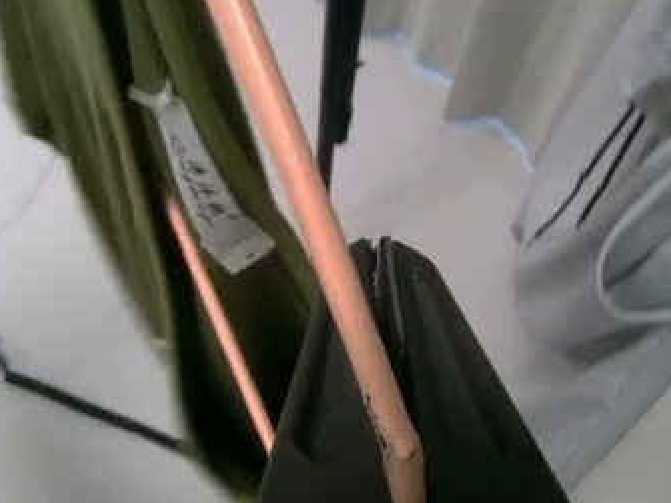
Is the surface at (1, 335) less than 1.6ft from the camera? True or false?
false
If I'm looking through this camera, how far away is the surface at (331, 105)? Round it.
3ft.
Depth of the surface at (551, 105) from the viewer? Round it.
The camera is 5ft from the surface at (551, 105).
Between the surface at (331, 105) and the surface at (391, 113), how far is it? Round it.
Somewhere around 3ft.
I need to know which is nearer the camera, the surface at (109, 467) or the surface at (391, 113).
It's the surface at (109, 467).
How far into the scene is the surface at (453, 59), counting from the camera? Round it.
I'd estimate 5ft.
